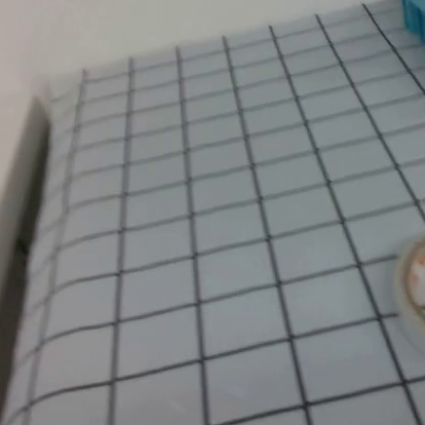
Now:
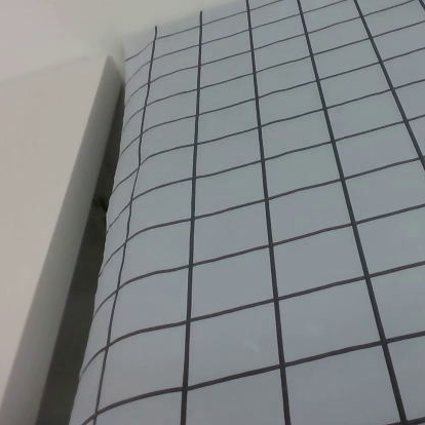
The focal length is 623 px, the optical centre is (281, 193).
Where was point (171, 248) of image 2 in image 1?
[96, 304]
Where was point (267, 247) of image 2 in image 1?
[194, 306]
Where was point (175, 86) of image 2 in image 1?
[102, 133]
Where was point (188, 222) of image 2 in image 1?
[114, 276]
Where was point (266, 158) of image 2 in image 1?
[195, 213]
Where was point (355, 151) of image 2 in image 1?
[281, 211]
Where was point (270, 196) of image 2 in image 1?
[198, 253]
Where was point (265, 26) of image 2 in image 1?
[194, 77]
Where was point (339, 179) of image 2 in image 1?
[265, 238]
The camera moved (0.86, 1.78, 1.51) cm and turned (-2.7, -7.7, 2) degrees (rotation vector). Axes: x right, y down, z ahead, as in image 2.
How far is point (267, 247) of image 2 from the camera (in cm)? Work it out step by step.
In image 1: (194, 306)
Lens distortion: small
With the camera's turn undone = (194, 306) rotated by (2.7, 7.7, -2) degrees = (282, 276)
Parallax in y = 276 - 247 = 29 px
Pixels from centre = 276 - 193 = 83 px
Depth = (focal length * move down - pixels from centre * move ahead) / parallax = (623 * 1.78 - 83 * 1.51) / 29 = (1108.94 - 125.33) / 29 = 983.61 / 29 = 33.9 cm
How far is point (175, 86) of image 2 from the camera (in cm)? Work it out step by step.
In image 1: (102, 133)
Lens distortion: small
With the camera's turn undone = (102, 133) rotated by (2.7, 7.7, -2) degrees = (187, 110)
Parallax in y = 110 - 86 = 24 px
Pixels from centre = 110 - 193 = -83 px
Depth = (focal length * move down - pixels from centre * move ahead) / parallax = (623 * 1.78 - (-83) * 1.51) / 24 = (1108.94 - (-125.33)) / 24 = 1234.27 / 24 = 51.4 cm
